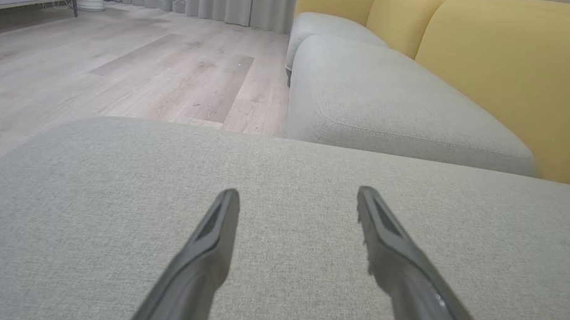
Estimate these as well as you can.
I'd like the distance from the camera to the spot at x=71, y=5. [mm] 2745
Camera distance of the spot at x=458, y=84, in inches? 44.9
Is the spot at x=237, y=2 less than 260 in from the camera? Yep.
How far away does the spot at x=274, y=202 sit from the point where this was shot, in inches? 11.9
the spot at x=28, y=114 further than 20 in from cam Yep.
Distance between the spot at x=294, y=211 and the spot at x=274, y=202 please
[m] 0.023
